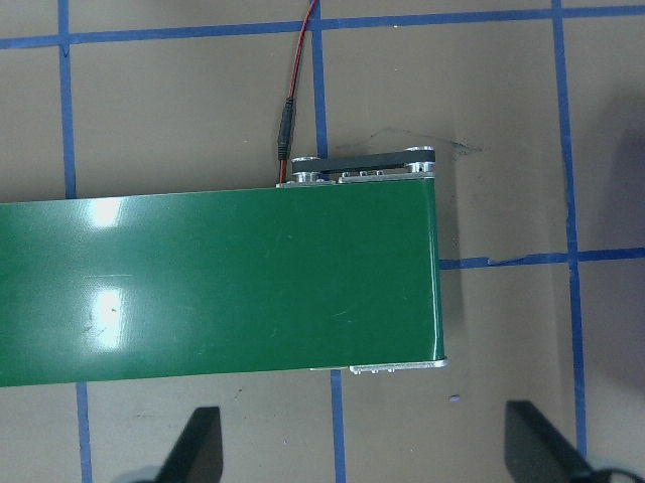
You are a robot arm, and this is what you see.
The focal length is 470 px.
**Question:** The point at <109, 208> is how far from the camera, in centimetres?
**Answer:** 38.0 cm.

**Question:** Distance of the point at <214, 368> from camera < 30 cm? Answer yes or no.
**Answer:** No.

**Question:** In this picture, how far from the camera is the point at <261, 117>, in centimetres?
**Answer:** 44.7 cm.

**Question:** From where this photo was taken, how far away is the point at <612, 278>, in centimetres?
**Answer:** 45.6 cm.

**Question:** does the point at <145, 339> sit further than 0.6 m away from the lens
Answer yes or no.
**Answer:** No.

